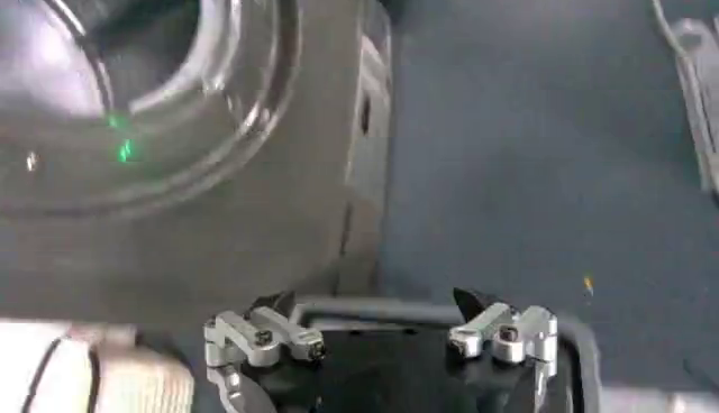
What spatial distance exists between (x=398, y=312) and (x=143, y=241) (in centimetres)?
24.0

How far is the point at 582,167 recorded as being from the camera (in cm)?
47.5

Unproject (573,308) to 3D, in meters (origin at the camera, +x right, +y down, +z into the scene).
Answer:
(0.250, 0.114, 0.433)

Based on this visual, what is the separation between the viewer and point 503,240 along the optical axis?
1.645ft

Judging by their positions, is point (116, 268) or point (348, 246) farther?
point (348, 246)

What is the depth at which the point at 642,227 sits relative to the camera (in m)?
0.420

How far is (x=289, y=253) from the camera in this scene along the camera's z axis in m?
0.451

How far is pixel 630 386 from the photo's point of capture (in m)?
0.383

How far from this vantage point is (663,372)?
0.373 metres

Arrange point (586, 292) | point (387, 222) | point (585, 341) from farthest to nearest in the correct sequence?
point (387, 222) → point (586, 292) → point (585, 341)

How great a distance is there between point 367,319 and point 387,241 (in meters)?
0.263

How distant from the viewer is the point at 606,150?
0.466 metres

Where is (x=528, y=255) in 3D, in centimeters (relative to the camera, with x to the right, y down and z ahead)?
(21.7, 5.7, 47.8)

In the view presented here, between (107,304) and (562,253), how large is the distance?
1.613 feet

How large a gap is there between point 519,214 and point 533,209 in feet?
0.060

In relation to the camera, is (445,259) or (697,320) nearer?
(697,320)

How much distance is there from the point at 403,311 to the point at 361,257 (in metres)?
0.242

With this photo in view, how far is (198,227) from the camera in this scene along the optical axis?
0.370 m

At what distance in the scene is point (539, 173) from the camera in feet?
1.647

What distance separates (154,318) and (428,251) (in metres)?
0.366

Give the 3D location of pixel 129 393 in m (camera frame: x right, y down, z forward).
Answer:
(-0.394, 0.311, 0.628)

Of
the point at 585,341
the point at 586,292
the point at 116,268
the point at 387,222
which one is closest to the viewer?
the point at 585,341

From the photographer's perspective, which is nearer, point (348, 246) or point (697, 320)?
point (697, 320)
